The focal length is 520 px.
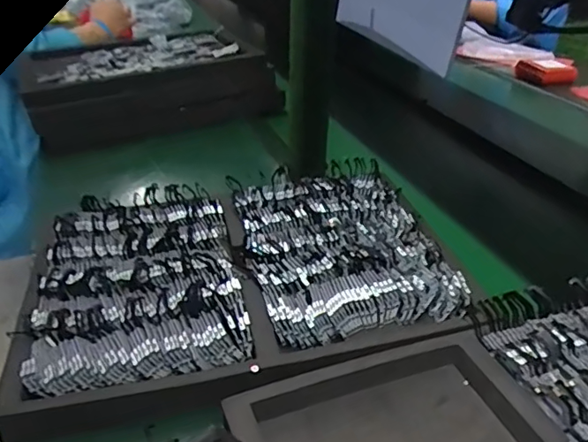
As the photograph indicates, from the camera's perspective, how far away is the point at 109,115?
86.9cm

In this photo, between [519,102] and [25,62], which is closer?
[25,62]

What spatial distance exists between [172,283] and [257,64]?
56.8 cm

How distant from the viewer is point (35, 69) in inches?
34.51

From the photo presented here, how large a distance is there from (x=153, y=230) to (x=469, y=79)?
1.11 meters

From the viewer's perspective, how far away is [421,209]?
25.21 inches

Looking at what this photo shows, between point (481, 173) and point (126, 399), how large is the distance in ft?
2.73

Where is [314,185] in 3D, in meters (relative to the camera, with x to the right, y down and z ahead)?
(0.026, -0.045, 0.659)

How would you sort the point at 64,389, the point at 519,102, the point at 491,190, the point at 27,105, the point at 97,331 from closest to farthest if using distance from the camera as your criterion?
the point at 64,389, the point at 97,331, the point at 27,105, the point at 491,190, the point at 519,102

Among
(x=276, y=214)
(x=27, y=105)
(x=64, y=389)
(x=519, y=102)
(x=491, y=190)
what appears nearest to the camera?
(x=64, y=389)

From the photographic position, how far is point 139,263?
0.54m

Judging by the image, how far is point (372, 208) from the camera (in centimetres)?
62.6

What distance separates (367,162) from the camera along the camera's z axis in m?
0.71

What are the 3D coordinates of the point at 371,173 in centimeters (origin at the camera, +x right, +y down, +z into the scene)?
(10.3, -6.3, 69.6)

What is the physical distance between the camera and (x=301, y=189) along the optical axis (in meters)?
0.66

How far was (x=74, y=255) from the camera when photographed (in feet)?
1.81

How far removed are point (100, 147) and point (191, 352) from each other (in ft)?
1.72

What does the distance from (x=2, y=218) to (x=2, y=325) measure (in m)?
0.42

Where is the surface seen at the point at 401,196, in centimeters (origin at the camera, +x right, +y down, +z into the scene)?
(13.3, -3.0, 65.0)

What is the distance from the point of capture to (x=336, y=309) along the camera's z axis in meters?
0.49

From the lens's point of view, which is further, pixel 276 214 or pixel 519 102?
pixel 519 102

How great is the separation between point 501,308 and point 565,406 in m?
0.11

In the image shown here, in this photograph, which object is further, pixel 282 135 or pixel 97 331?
pixel 282 135
